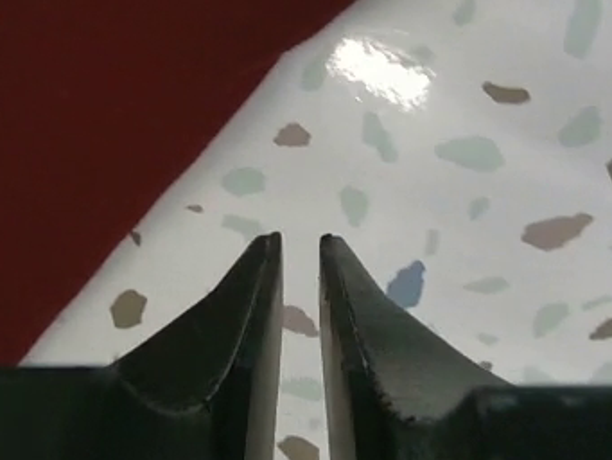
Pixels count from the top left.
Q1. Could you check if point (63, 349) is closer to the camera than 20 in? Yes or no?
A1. yes

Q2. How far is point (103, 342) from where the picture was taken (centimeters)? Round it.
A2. 28 cm

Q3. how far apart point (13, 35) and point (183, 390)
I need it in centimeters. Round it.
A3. 16 cm

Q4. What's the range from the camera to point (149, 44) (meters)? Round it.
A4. 0.19 m

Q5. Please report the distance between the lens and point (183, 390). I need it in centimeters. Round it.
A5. 7 cm

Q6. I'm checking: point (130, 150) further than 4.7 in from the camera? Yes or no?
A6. yes

